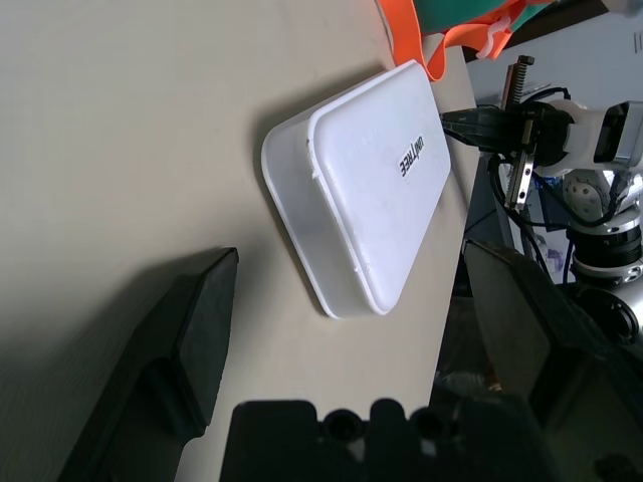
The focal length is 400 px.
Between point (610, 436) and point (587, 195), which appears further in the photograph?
point (587, 195)

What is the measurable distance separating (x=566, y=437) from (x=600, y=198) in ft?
1.311

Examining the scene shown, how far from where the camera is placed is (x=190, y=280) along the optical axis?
99mm

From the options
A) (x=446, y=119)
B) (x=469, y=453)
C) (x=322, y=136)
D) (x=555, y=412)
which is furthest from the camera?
(x=446, y=119)

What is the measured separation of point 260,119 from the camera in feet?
0.510

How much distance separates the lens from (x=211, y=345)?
10.0 centimetres

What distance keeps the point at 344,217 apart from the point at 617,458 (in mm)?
102

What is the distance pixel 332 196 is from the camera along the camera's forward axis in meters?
0.142

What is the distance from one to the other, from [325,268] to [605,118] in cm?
29.5

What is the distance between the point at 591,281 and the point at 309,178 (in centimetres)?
45.2

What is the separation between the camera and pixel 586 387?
0.236 feet

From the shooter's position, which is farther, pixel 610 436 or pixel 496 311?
pixel 496 311

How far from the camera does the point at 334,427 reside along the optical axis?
0.062 meters

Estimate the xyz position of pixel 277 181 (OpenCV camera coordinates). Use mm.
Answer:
(-17, -24, 147)

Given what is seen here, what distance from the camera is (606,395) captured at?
6.7cm

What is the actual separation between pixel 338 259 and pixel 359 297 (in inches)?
0.76

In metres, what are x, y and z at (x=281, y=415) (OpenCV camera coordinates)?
(-0.007, 0.027, 0.063)

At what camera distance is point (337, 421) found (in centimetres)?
6.2

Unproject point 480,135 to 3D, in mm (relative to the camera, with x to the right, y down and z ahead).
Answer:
(137, -96, 344)

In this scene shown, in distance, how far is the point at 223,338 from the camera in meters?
0.110

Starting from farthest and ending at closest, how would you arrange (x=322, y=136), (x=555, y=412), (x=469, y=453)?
1. (x=322, y=136)
2. (x=555, y=412)
3. (x=469, y=453)

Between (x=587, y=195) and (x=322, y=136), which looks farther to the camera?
(x=587, y=195)

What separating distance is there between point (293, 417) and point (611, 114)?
36.5 cm
